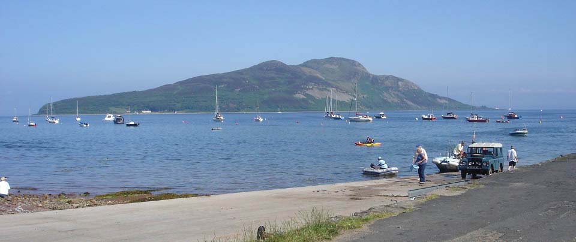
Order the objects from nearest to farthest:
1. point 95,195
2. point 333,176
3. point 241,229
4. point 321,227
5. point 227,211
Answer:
point 321,227 < point 241,229 < point 227,211 < point 95,195 < point 333,176

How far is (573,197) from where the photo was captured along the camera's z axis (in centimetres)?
1839

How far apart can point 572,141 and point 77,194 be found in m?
72.8

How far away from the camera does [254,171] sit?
4253 cm

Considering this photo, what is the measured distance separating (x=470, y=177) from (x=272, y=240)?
69.3 feet

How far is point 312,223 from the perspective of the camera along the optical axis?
13.8 m

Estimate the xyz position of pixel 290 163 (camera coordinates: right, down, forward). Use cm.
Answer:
(24, 386, 4862)

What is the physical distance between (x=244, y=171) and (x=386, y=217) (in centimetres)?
2830

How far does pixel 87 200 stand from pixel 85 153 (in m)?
41.6

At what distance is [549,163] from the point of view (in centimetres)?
3612

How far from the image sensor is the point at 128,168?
45.2m

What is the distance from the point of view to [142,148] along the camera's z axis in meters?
71.4

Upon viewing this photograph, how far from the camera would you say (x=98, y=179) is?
37438mm

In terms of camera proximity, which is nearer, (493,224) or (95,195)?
(493,224)

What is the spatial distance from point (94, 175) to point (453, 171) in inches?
1012

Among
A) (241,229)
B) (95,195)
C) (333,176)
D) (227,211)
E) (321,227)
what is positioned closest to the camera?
(321,227)

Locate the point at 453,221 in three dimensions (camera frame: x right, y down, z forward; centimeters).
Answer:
(436, 266, 1421)

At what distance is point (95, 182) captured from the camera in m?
35.4

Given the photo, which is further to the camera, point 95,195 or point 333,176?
point 333,176

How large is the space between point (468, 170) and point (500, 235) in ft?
55.0

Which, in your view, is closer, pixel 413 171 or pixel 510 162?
pixel 510 162

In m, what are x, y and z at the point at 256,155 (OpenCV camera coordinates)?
(-3.40, 3.73, 58.38)

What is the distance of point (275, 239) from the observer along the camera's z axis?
1202 cm
